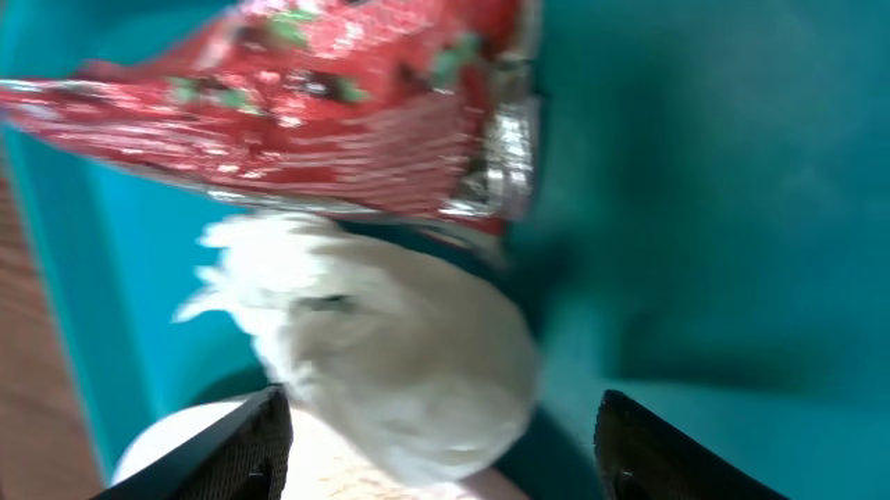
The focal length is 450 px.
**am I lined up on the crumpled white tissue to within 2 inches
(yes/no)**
Yes

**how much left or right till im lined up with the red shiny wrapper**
Left: 1.1 inches

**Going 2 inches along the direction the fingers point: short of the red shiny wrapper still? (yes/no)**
No

